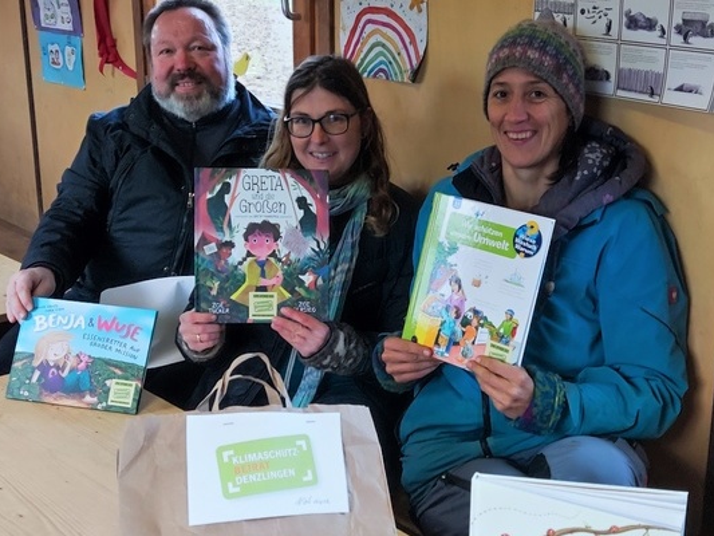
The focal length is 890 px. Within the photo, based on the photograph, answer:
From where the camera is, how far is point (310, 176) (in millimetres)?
1575

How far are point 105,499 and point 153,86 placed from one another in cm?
123

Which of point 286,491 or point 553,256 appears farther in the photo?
point 553,256

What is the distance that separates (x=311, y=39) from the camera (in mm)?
2267

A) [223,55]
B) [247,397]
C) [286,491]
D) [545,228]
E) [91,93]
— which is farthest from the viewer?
[91,93]

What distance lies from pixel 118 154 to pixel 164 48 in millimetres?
288

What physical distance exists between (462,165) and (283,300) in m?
0.47

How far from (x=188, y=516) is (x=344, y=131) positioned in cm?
92

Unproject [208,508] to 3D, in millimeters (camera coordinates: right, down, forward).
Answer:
(-184, 297, 1104)

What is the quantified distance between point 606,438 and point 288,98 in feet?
2.94

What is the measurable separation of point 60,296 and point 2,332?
263 millimetres

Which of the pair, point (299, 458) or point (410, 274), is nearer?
point (299, 458)

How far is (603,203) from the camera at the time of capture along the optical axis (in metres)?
1.52

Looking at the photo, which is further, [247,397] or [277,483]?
[247,397]

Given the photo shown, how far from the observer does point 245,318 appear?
61.9 inches

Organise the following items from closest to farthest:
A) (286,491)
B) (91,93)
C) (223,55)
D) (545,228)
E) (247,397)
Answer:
(286,491) → (545,228) → (247,397) → (223,55) → (91,93)

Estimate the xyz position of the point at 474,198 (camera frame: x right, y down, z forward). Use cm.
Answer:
(22, -13, 171)

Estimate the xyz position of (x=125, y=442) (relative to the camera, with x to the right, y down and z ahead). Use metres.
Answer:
(-0.29, 0.22, 1.13)

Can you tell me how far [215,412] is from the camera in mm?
1170

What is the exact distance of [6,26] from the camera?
3.69 metres

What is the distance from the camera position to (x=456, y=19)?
6.22 feet

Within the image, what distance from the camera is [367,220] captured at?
181cm

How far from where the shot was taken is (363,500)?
1.14m
